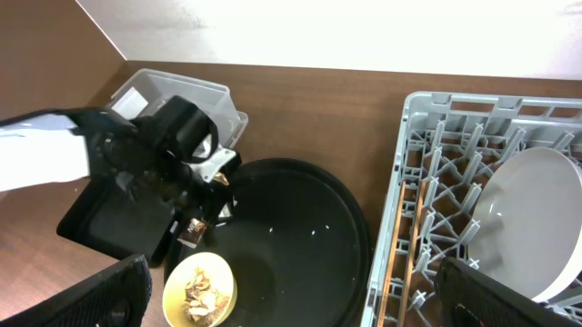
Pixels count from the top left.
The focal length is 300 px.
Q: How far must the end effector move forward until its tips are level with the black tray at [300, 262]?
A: Approximately 12.1 inches.
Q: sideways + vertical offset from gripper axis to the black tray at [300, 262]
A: 0.7 inches to the right, 11.2 inches down.
